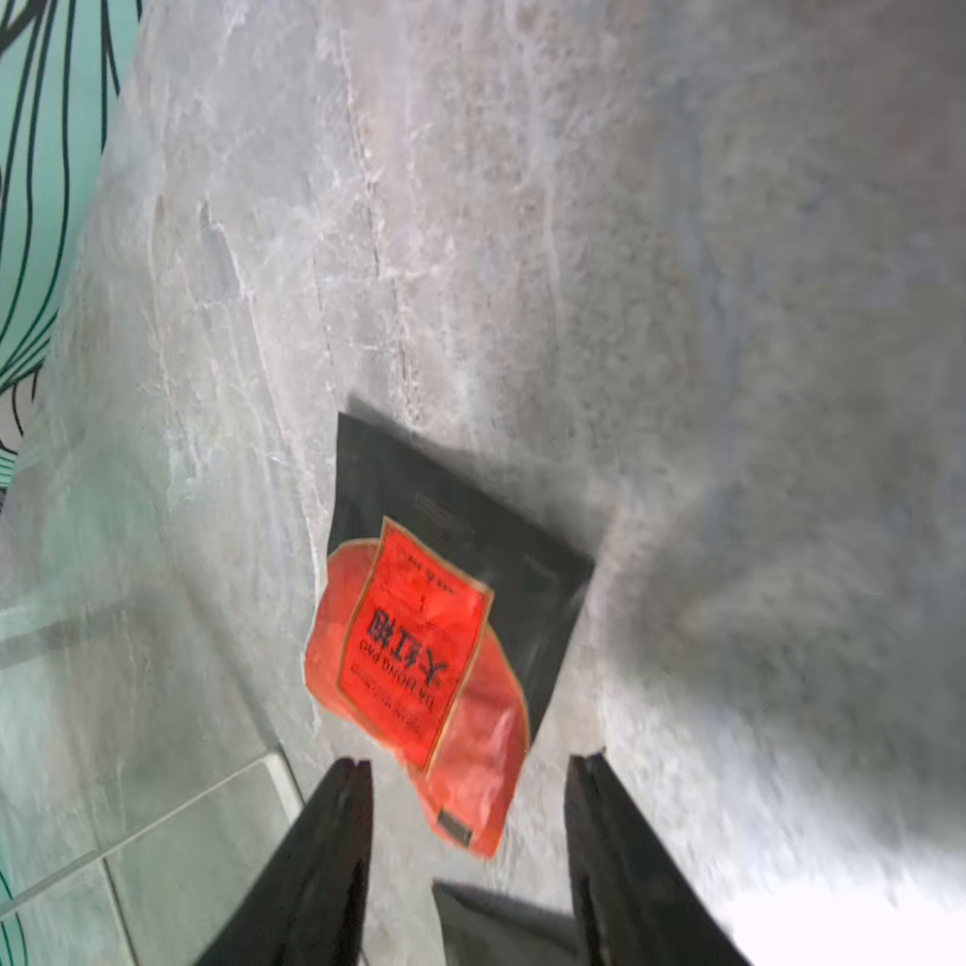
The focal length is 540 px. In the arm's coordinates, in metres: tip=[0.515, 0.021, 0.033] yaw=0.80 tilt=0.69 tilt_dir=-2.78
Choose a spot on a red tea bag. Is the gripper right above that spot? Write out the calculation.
Red tea bag: at (425, 637)
Spot straight below the gripper: (538, 709)
Gap right in the picture: about -0.030 m
Gap up in the picture: about 0.008 m
Picture right, in the arm's axes = (cos(yaw), sin(yaw)) = (cos(0.80), sin(0.80)) = (0.697, 0.717)
Picture up, in the arm's axes = (-sin(yaw), cos(yaw)) = (-0.717, 0.697)
Move = gap right * picture right + gap up * picture up = -0.030 * (0.697, 0.717) + 0.008 * (-0.717, 0.697) = (-0.027, -0.016) m
Goal = tip + move = (0.515, 0.021) + (-0.027, -0.016) = (0.488, 0.005) m
Distance to move = sqrt((-0.027)^2 + (-0.016)^2) = 0.031 m
Lined up (within 0.02 m)? 0.031 >= 0.02, so no
